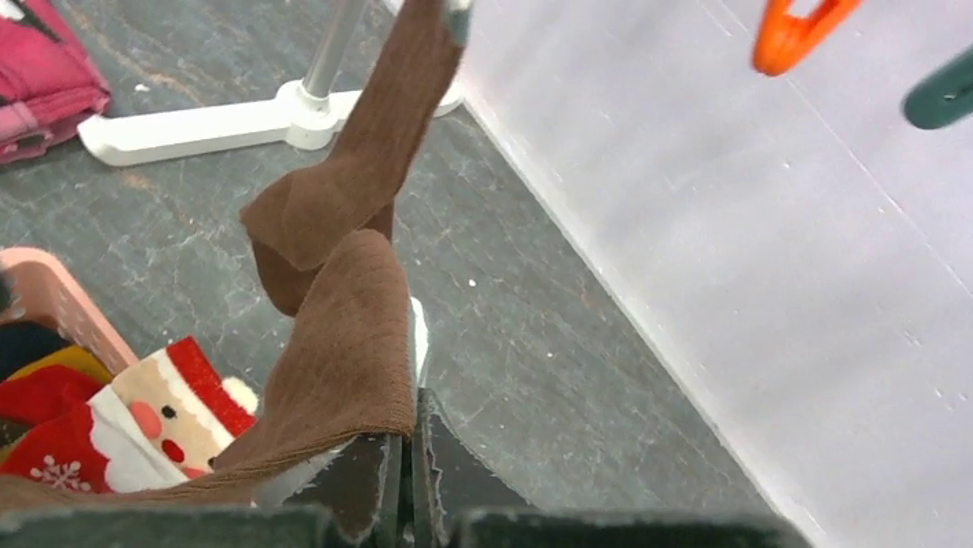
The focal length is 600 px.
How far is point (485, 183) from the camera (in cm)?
62.3
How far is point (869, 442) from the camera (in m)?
0.537
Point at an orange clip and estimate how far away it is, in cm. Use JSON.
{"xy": [793, 35], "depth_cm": 14.7}
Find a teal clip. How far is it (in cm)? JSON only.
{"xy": [959, 88], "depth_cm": 16.1}
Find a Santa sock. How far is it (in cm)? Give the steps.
Location: (193, 406)
Edge pixels: (149, 439), (213, 369)
Size in the image = √((213 − 149)² + (439 − 369)²) = 95 px
Actual size ≈ 4.6 cm
Depth = focal length × actual size / size in the image = 600 × 4.6 / 95 = 29.1 cm
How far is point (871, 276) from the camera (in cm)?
48.7
